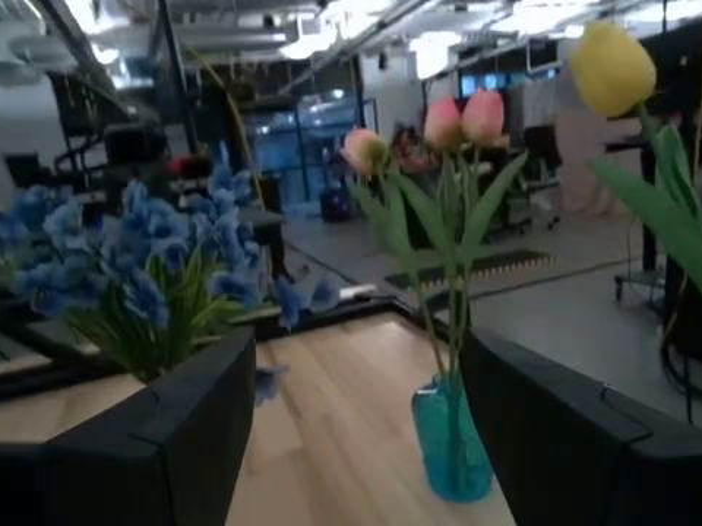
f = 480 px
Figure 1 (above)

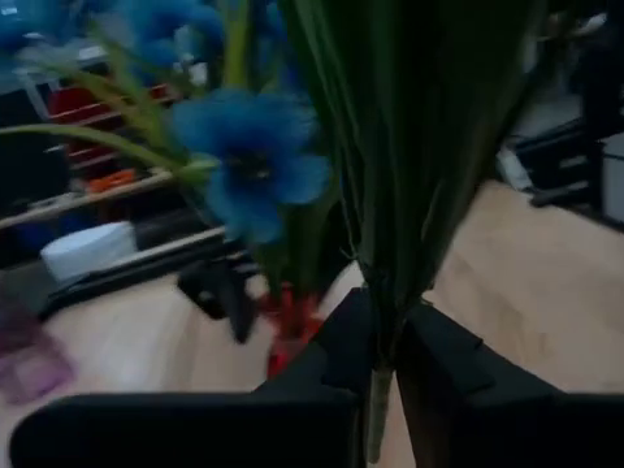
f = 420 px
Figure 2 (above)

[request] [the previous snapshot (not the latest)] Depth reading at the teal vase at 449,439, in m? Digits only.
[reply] 0.38
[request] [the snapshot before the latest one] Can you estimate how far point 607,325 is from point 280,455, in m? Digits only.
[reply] 2.58
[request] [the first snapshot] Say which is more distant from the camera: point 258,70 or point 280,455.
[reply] point 258,70
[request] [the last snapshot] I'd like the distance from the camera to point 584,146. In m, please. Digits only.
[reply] 0.67
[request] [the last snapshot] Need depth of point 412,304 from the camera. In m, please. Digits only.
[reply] 0.08
